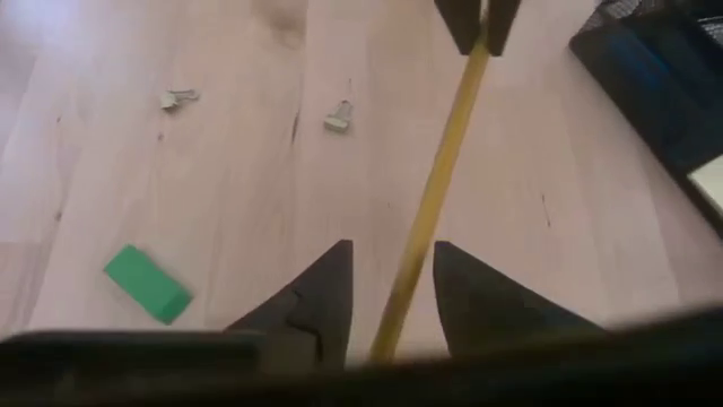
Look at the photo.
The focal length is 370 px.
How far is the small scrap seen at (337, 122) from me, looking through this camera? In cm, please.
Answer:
Looks like 24.7 centimetres.
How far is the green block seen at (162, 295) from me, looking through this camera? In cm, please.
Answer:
Looks like 20.3 centimetres.
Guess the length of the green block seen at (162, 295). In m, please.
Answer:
My estimate is 0.051 metres.
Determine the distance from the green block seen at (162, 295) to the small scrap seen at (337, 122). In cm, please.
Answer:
I get 14.8 centimetres.
